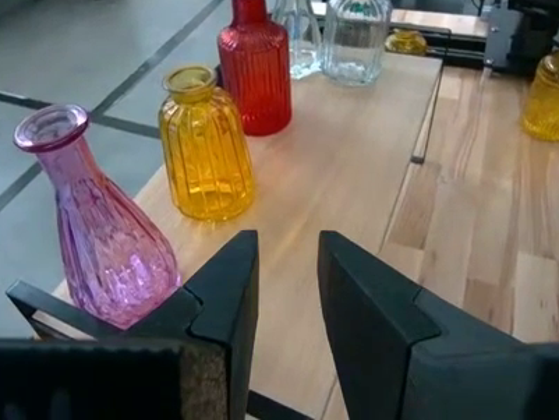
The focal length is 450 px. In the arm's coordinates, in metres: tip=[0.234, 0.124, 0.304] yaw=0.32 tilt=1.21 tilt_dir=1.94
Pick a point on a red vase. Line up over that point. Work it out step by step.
Red vase: at (254, 42)
Where the gripper would land: below the image
Error right in the image ≈ -0.018 m
Error up in the image ≈ 0.267 m
Image right, in the arm's axes = (cos(yaw), sin(yaw)) = (cos(0.32), sin(0.32)) = (0.949, 0.315)
Image up, in the arm's axes = (-sin(yaw), cos(yaw)) = (-0.315, 0.949)
Move = error right × image right + error up × image up = -0.018 × (0.949, 0.315) + 0.267 × (-0.315, 0.949) = (-0.101, 0.248) m
New position = tip + move = (0.234, 0.124) + (-0.101, 0.248) = (0.133, 0.372) m
Length of the move = √((-0.101)² + 0.248²) = 0.268 m
Lined up to begin with (within 0.02 m)? 0.268 ≥ 0.02, so no
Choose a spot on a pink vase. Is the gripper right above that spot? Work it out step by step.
Pink vase: at (120, 268)
Where the gripper would land: below the image
Error right in the image ≈ -0.099 m
Error up in the image ≈ 0.086 m
Image right, in the arm's axes = (cos(yaw), sin(yaw)) = (cos(0.32), sin(0.32)) = (0.949, 0.315)
Image up, in the arm's axes = (-sin(yaw), cos(yaw)) = (-0.315, 0.949)
Move = error right × image right + error up × image up = -0.099 × (0.949, 0.315) + 0.086 × (-0.315, 0.949) = (-0.121, 0.050) m
New position = tip + move = (0.234, 0.124) + (-0.121, 0.050) = (0.113, 0.174) m
Length of the move = √((-0.121)² + 0.050²) = 0.131 m
Lined up (within 0.02 m)? 0.131 ≥ 0.02, so no
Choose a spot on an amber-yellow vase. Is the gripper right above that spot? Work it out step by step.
Amber-yellow vase: at (201, 131)
Where the gripper would land: below the image
Error right in the image ≈ -0.055 m
Error up in the image ≈ 0.172 m
Image right, in the arm's axes = (cos(yaw), sin(yaw)) = (cos(0.32), sin(0.32)) = (0.949, 0.315)
Image up, in the arm's axes = (-sin(yaw), cos(yaw)) = (-0.315, 0.949)
Move = error right × image right + error up × image up = -0.055 × (0.949, 0.315) + 0.172 × (-0.315, 0.949) = (-0.106, 0.146) m
New position = tip + move = (0.234, 0.124) + (-0.106, 0.146) = (0.128, 0.270) m
Length of the move = √((-0.106)² + 0.146²) = 0.180 m
Lined up (within 0.02 m)? 0.180 ≥ 0.02, so no
